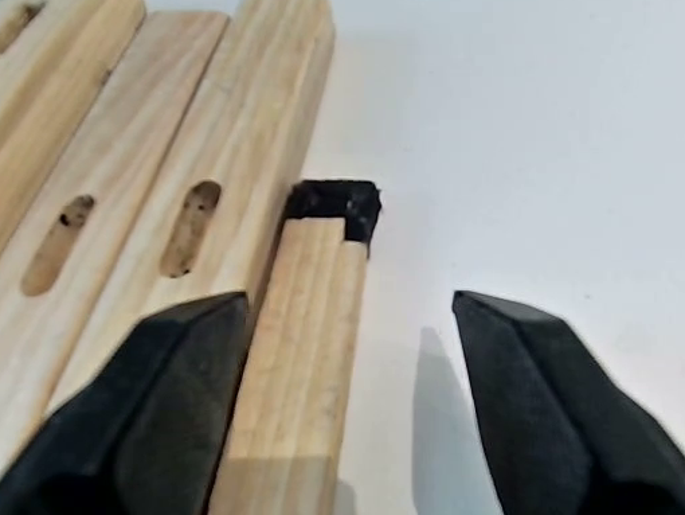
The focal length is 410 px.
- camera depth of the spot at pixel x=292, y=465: 0.085m
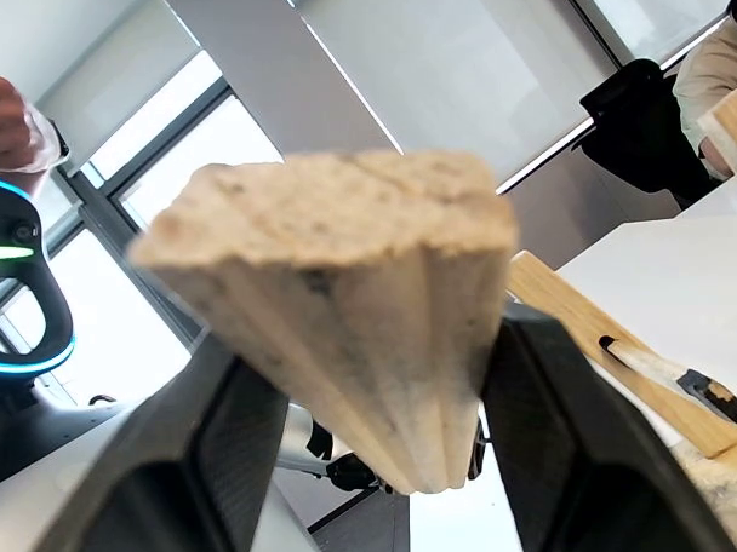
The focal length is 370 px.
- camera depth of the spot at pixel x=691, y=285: 0.517m
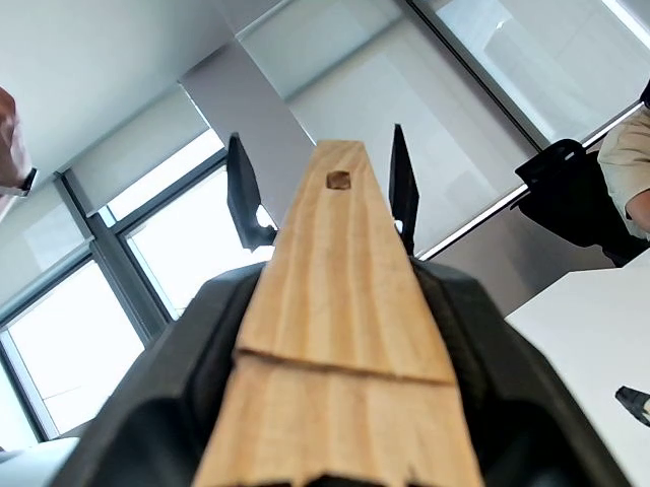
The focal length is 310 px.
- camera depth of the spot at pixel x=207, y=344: 0.063m
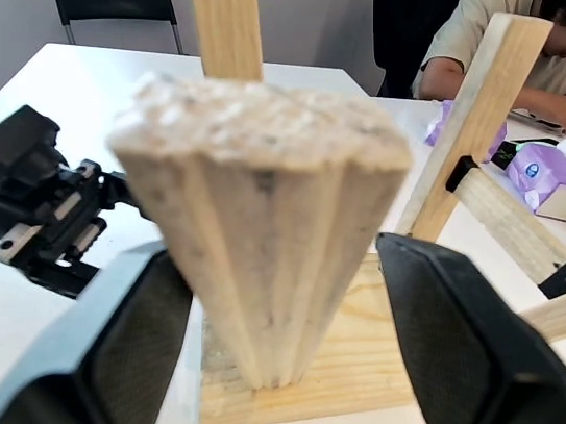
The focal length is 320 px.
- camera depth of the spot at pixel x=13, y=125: 0.172m
